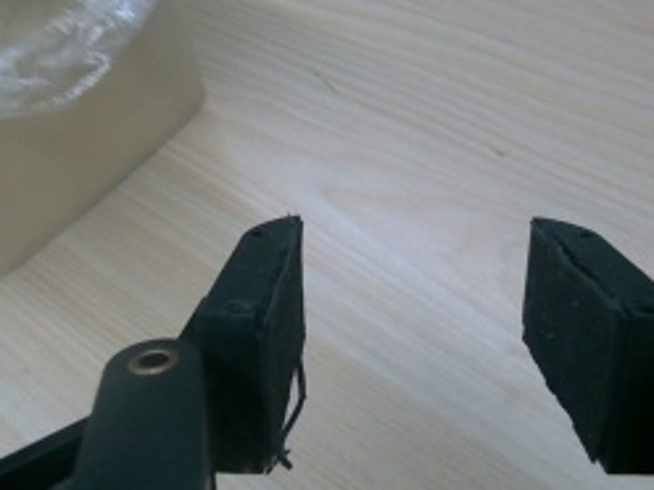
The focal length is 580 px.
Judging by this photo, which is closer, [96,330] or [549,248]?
[549,248]

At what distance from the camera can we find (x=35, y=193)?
21.7 cm

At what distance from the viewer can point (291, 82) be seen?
0.275 meters

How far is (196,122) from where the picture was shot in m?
0.266

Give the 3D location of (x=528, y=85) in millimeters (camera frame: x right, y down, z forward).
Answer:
(94, -74, 259)

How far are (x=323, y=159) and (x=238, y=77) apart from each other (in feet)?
0.230

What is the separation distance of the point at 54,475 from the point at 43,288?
17.6 centimetres

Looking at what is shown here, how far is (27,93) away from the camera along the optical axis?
0.174 metres

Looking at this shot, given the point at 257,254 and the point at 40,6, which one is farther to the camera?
the point at 40,6

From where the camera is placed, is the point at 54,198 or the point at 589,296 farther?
the point at 54,198

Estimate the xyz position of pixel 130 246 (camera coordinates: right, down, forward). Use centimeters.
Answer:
(-7.7, 0.0, 23.1)

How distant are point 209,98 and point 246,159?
46 millimetres

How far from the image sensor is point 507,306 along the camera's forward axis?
0.655 feet

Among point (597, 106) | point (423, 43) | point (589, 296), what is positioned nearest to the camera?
point (589, 296)

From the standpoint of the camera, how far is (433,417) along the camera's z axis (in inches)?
7.15

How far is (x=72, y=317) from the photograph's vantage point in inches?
8.50

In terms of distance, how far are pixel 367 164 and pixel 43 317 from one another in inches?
5.40

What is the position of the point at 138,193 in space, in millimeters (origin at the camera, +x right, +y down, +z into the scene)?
(-78, -22, 245)

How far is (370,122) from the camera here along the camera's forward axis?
25.5 centimetres

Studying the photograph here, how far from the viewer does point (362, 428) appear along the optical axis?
0.183m

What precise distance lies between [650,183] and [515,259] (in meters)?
0.069

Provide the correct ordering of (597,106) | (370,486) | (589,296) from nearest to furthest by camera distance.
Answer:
(589,296)
(370,486)
(597,106)

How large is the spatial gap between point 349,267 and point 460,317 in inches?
1.76
